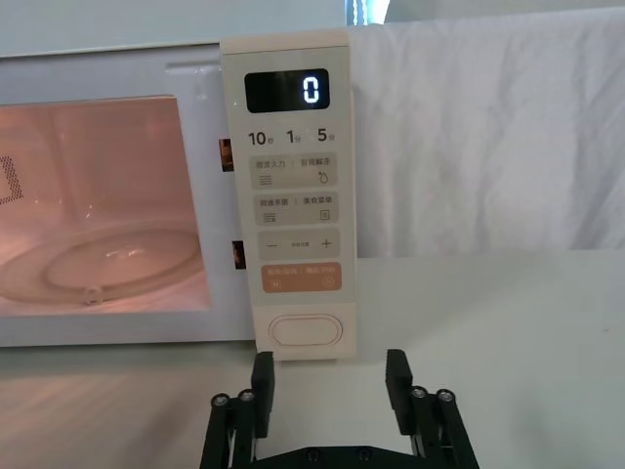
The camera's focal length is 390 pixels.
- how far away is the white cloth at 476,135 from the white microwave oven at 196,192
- 44.3 cm.
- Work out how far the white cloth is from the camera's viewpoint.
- 55.3 cm.
